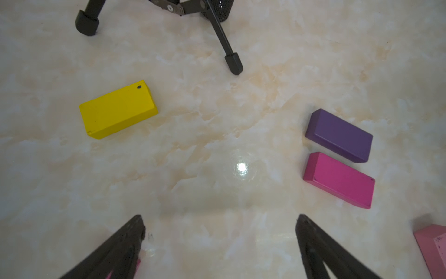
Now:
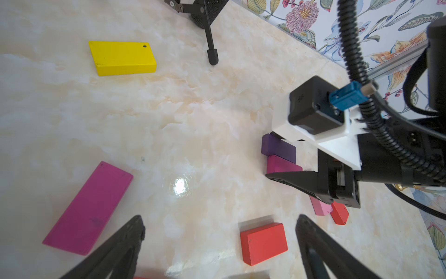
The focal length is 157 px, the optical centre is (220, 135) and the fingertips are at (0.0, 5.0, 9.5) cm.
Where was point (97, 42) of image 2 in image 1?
[88, 103]
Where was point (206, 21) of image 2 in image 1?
[213, 18]
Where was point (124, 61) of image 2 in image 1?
[116, 118]
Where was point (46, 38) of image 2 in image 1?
[50, 111]
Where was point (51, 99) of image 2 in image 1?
[59, 179]
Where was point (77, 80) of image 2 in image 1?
[80, 151]
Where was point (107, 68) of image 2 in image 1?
[100, 132]
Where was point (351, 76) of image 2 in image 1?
out of view
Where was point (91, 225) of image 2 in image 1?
out of view
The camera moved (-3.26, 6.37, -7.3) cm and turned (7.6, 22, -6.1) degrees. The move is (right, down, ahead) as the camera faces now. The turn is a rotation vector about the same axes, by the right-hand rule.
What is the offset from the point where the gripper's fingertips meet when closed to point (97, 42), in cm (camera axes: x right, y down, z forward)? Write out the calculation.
In image 1: (88, 103)
Lens distortion: small
Without the rotation = (88, 103) rotated by (-7.6, -22, 6.1) degrees = (-59, 86)
Shift in x = -59 - 97 = -156 px
Pixels from centre = -59 - 220 = -279 px
Depth = (focal length * move right - pixels from centre * move ahead) / shift = (157 * (-3.26) - (-279) * (-7.3)) / (-156) = (-511.82 - 2036.7) / (-156) = -2548.52 / (-156) = 16.3 cm
Right of the camera ≈ -12.9 cm
Down from the camera ≈ -9.1 cm
From the fingertips = (right, down, depth) - fingertips = (-12.9, -9.1, 16.3) - (0.0, 5.0, 9.5) = (-12.9, -14.1, 6.8) cm
Is that point where the fingertips would close? no
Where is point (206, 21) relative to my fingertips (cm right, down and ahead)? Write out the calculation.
In image 1: (213, 18)
Lens distortion: small
Without the rotation = (213, 18) rotated by (-7.6, -22, 6.1) degrees = (164, 37)
Shift in x = 164 - 206 = -42 px
Pixels from centre = 164 - 220 = -56 px
Depth = (focal length * move right - pixels from centre * move ahead) / shift = (157 * (-3.26) - (-56) * (-7.3)) / (-42) = (-511.82 - 408.8) / (-42) = -920.62 / (-42) = 21.9 cm
Right of the camera ≈ -2.0 cm
Down from the camera ≈ -14.9 cm
From the fingertips = (right, down, depth) - fingertips = (-2.0, -14.9, 21.9) - (0.0, 5.0, 9.5) = (-2.0, -19.9, 12.4) cm
Is that point where the fingertips would close? no
